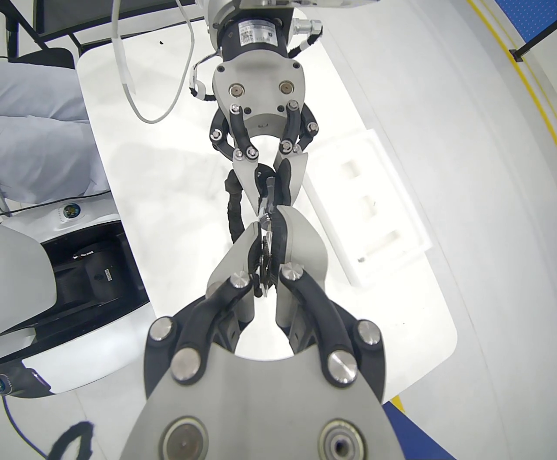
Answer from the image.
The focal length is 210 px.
Relative to the camera, the surface at 474,248 sits at a depth of 122.9 cm.
Of the surface at 313,133 and the surface at 426,123, the one with the larger depth is the surface at 426,123.
The range from the camera to the surface at 326,65 is 52.8 cm.
